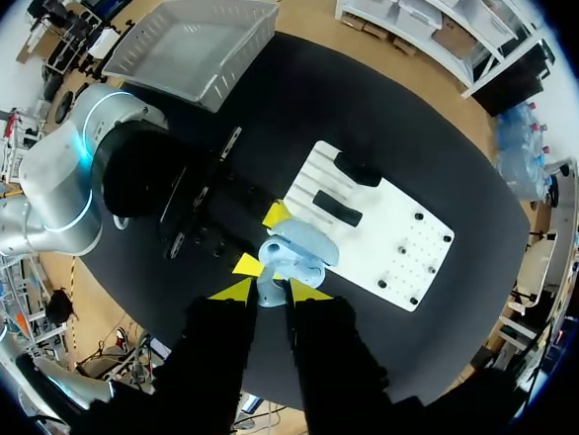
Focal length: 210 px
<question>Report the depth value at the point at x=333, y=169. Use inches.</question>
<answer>11.5 inches.</answer>
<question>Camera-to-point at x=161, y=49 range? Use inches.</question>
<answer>11.6 inches.</answer>
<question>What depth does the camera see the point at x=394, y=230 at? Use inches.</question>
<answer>11.5 inches.</answer>
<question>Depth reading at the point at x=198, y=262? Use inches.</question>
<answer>12.2 inches.</answer>
